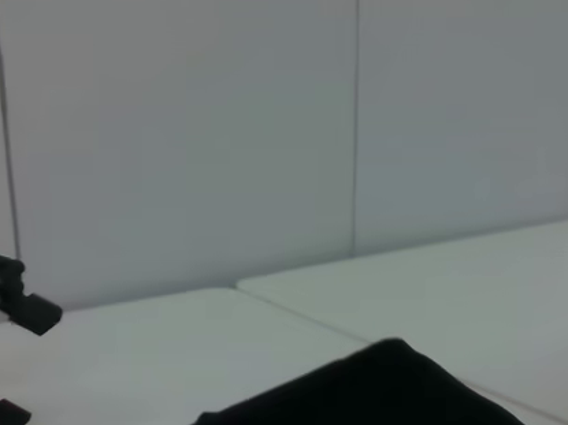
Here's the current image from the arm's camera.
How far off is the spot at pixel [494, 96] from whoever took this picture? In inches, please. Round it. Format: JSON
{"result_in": 41}
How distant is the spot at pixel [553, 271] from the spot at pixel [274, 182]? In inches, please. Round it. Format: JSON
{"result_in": 12}
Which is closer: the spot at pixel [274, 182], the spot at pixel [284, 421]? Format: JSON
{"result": "spot at pixel [284, 421]"}
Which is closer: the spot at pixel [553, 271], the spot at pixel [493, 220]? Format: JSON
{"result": "spot at pixel [553, 271]"}
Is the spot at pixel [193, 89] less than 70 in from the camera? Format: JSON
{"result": true}
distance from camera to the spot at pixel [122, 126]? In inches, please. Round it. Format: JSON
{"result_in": 31}
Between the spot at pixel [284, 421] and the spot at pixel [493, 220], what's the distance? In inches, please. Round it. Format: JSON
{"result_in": 26}
